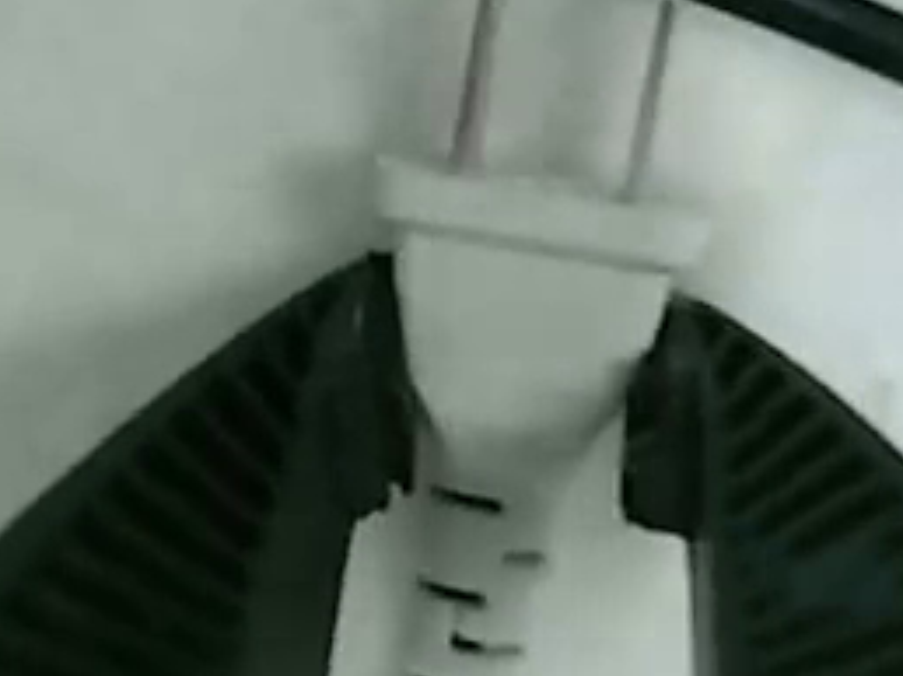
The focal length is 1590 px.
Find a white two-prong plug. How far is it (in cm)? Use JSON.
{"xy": [530, 281], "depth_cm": 12.3}
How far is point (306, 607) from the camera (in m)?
0.11
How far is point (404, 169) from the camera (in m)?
0.12
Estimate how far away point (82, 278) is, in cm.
13.3
